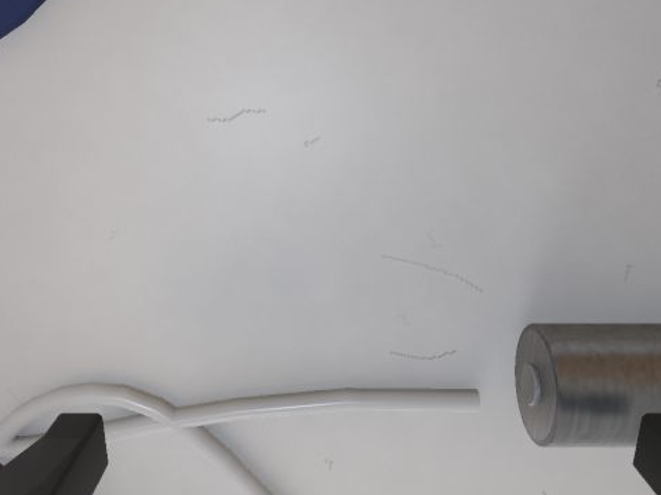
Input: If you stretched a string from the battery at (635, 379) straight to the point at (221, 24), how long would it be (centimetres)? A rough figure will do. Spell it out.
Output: Eleven centimetres.
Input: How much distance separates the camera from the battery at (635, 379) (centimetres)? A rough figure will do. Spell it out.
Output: Twelve centimetres.
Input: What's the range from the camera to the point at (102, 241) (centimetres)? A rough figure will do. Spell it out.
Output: Thirteen centimetres.
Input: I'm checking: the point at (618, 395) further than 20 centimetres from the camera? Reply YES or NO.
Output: NO.
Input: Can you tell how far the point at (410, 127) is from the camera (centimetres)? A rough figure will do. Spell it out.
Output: Twelve centimetres.
